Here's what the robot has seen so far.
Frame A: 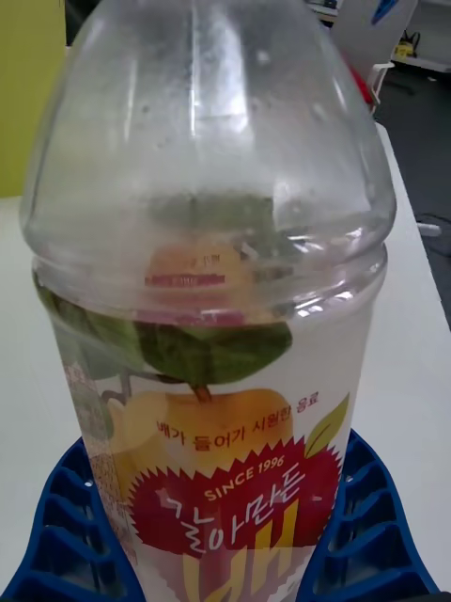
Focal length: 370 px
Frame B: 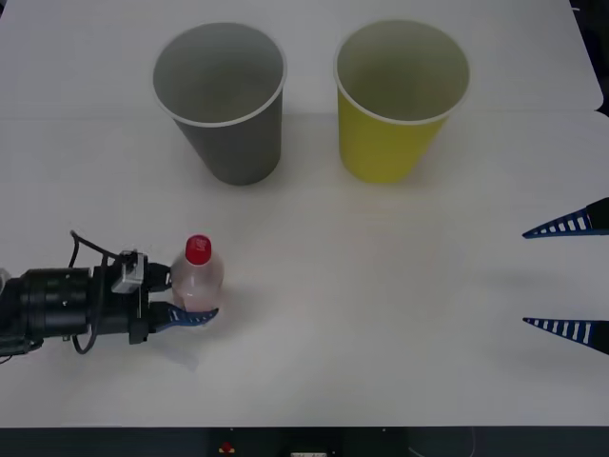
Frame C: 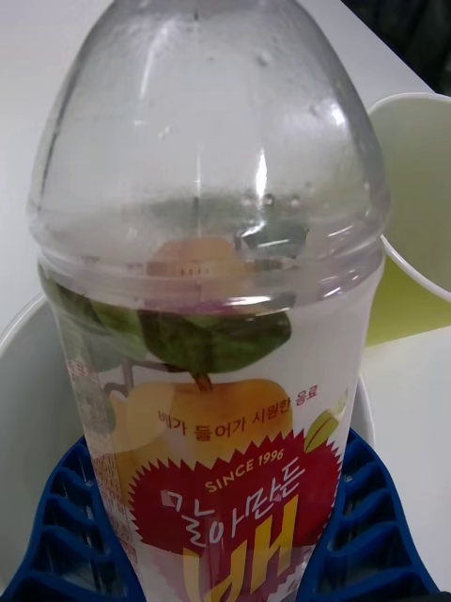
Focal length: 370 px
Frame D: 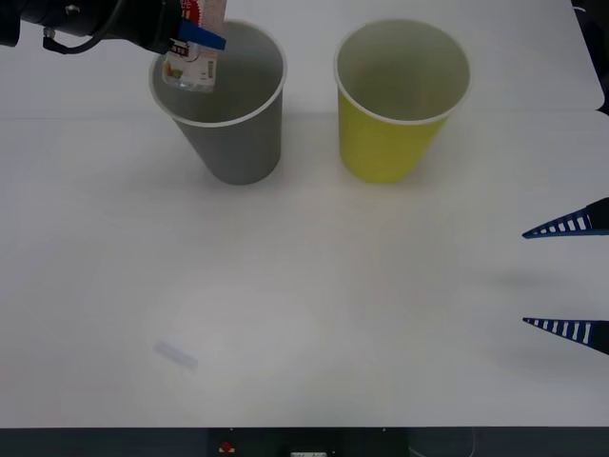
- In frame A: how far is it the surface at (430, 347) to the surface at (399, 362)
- 41 millimeters
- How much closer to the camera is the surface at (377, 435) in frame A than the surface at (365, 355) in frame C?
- 225 millimeters
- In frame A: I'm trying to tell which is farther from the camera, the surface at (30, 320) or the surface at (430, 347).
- The surface at (430, 347)
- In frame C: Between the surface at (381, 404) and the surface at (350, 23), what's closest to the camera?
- The surface at (381, 404)
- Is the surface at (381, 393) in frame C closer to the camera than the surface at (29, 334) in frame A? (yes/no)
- No
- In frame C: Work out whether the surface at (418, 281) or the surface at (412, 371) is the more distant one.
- The surface at (412, 371)
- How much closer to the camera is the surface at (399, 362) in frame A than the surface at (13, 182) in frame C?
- 139 millimeters
